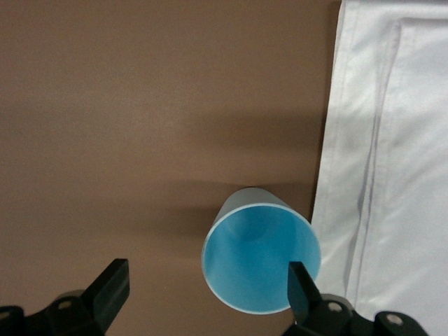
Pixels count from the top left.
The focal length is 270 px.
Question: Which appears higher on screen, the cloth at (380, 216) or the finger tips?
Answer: the cloth at (380, 216)

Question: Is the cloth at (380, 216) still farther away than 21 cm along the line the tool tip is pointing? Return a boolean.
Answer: false

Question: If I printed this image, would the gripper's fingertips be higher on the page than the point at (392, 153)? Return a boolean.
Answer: false

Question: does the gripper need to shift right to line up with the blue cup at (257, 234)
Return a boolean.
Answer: true

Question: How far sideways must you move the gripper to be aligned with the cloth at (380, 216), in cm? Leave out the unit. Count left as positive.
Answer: -15.2

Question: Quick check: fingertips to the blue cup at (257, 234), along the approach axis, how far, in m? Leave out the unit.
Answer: 0.090

